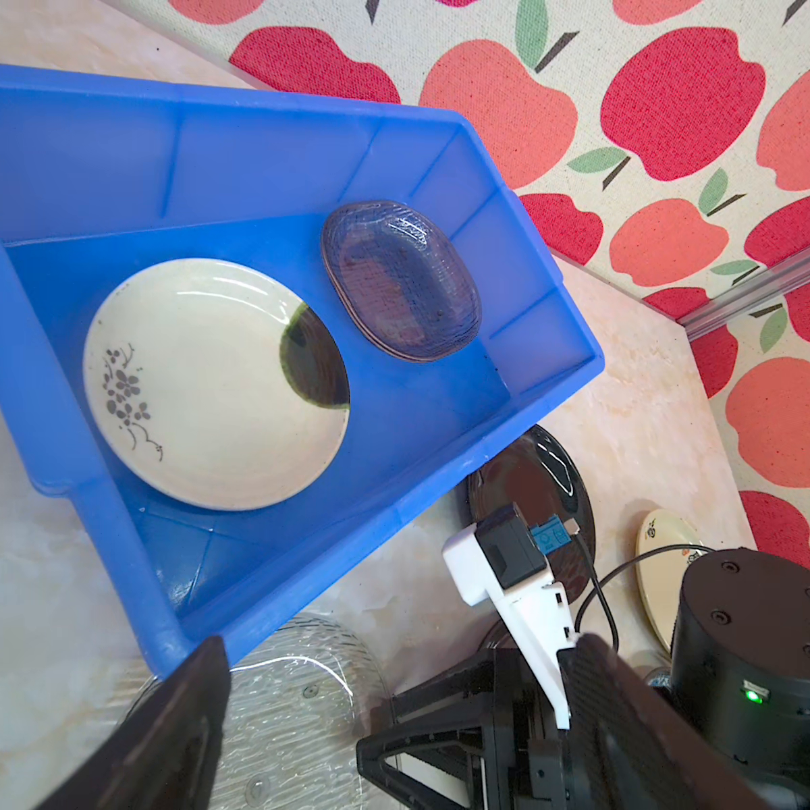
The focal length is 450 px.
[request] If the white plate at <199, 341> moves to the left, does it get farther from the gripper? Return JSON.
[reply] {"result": true}
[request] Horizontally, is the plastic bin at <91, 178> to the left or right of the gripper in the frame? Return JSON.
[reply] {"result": "left"}
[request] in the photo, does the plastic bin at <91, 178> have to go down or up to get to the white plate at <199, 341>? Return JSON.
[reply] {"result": "down"}
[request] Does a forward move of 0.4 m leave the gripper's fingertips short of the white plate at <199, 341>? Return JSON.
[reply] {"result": false}
